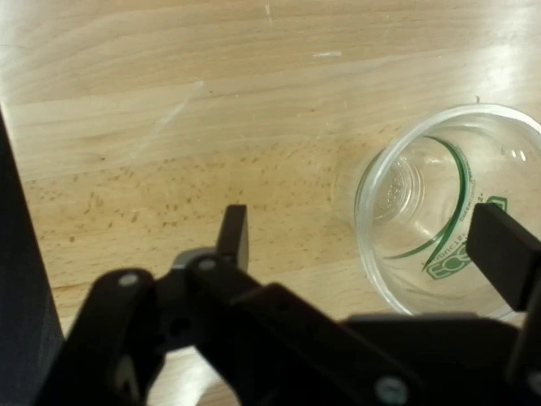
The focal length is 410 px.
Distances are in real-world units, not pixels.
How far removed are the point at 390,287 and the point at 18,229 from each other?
3.599 ft

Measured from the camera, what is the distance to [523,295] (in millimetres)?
125

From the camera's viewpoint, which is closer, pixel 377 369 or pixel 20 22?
pixel 377 369

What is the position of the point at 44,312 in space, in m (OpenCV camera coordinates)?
(-0.596, 0.290, 1.132)

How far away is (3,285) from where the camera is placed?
1.105m

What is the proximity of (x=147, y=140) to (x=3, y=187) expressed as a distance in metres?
1.005

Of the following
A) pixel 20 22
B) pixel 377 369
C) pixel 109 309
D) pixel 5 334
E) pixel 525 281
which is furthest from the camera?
pixel 5 334

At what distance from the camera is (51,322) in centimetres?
113.9

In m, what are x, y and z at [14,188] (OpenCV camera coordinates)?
(-0.634, -0.037, 1.072)

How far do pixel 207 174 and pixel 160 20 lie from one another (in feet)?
0.307

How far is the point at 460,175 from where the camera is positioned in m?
0.266

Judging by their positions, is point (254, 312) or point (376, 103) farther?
point (376, 103)

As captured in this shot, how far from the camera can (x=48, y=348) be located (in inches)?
45.22

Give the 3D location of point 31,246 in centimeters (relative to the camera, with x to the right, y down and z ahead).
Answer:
(-61.0, 11.2, 110.0)

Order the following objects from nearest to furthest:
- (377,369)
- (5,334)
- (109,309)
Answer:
(377,369) < (109,309) < (5,334)

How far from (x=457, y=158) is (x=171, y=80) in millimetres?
187

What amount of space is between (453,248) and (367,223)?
2.82 inches

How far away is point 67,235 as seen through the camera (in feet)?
0.835

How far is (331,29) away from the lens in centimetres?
25.4

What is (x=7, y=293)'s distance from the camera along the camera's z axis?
110.9cm

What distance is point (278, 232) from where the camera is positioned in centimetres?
26.4

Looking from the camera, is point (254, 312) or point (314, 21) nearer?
point (254, 312)

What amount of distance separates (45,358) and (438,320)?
1299 mm
